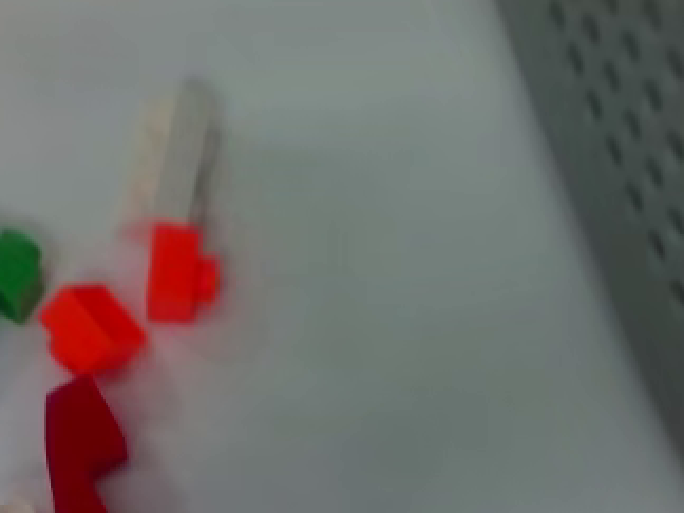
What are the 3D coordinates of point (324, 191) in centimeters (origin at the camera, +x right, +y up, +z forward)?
(-0.4, 1.4, 28.3)

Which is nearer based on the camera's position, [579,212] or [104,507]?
[104,507]

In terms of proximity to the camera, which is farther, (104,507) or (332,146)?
(332,146)

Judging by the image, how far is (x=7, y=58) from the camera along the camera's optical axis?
0.941 feet

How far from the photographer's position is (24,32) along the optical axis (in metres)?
0.290

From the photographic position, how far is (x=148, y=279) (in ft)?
0.848

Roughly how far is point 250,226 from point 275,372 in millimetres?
34

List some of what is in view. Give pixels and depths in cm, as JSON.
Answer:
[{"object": "white block", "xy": [174, 146], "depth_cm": 26.8}]

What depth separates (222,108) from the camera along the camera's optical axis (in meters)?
0.288

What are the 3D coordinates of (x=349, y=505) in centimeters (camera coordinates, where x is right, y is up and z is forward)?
(0.2, -5.0, 25.6)

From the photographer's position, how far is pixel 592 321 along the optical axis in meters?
0.278

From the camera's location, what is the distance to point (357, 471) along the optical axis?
0.850ft

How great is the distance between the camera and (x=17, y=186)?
275mm

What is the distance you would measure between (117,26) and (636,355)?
0.136 metres

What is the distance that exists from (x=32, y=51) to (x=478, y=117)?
101 mm

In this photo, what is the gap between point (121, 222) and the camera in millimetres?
272

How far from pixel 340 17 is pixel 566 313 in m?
0.086
